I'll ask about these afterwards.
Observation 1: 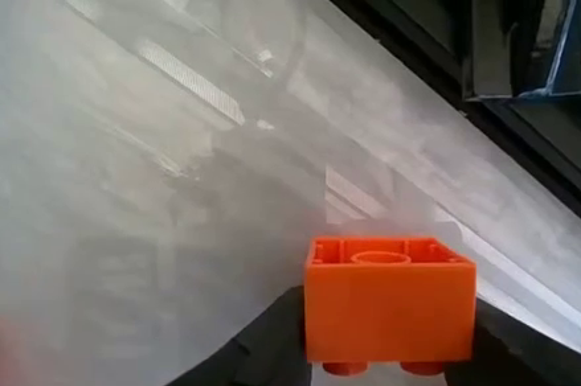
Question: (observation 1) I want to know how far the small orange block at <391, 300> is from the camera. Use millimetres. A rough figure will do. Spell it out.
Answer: Eighty-four millimetres.

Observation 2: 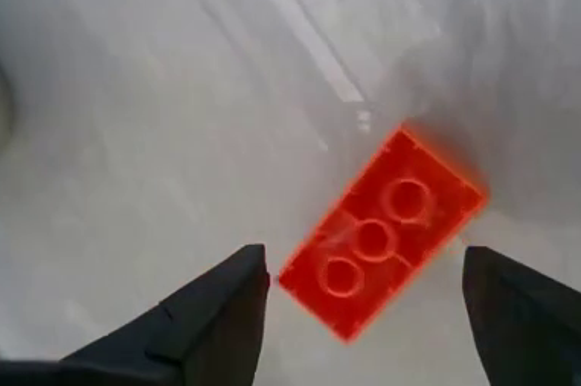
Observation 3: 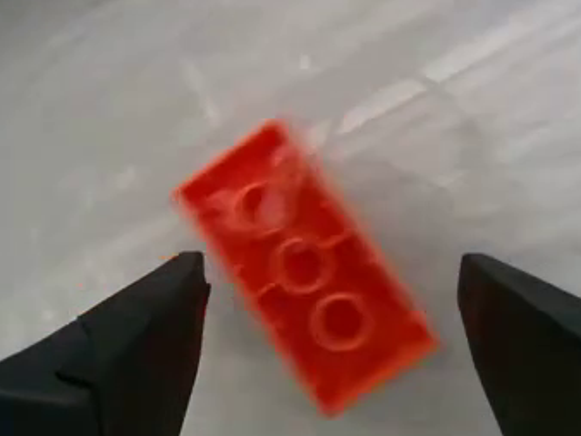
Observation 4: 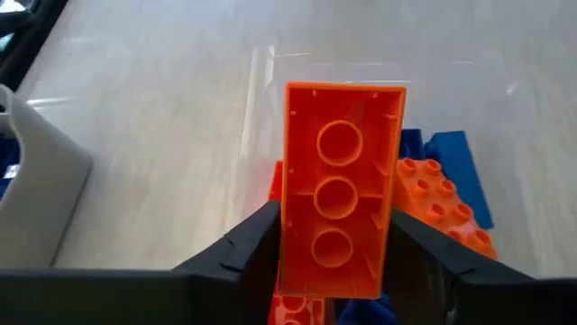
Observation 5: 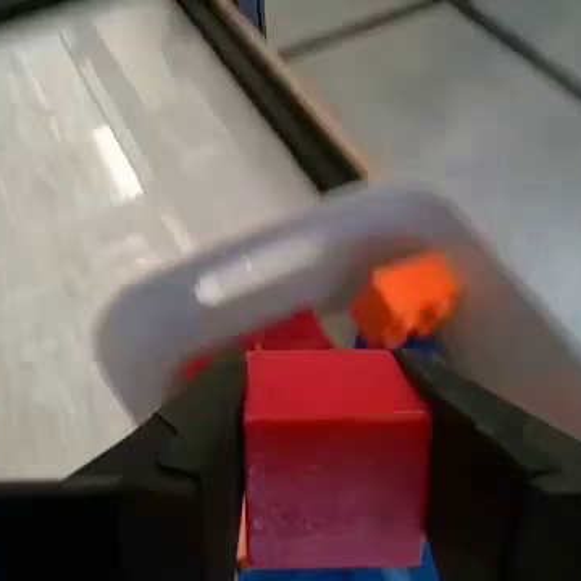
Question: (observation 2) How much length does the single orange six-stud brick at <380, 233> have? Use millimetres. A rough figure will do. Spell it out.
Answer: Sixty millimetres.

